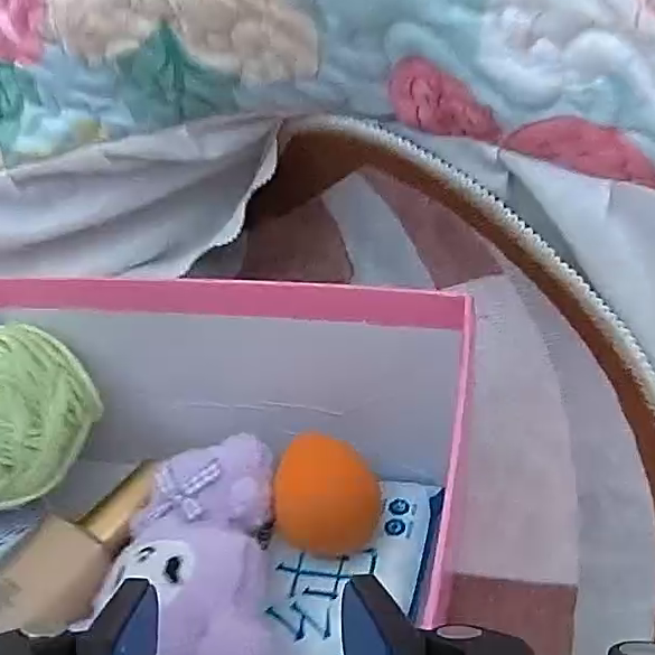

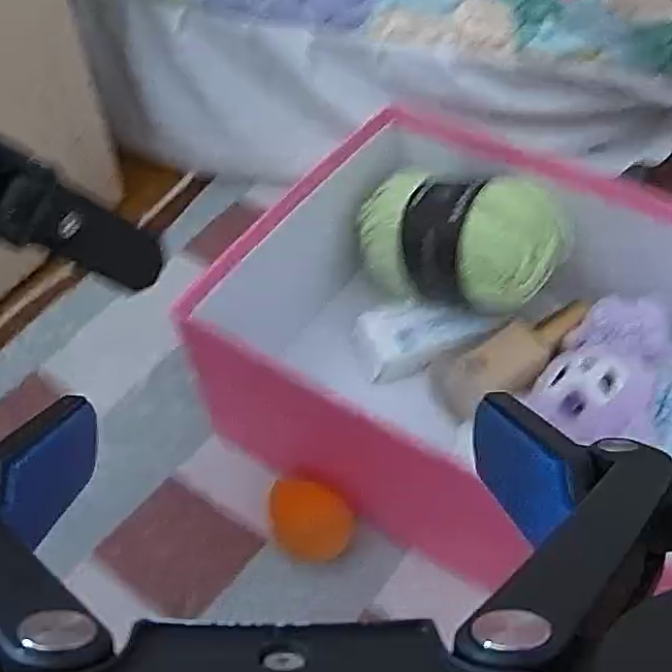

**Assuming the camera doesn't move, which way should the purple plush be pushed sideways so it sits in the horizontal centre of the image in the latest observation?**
Left.

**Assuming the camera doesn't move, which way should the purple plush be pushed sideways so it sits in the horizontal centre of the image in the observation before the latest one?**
Right.

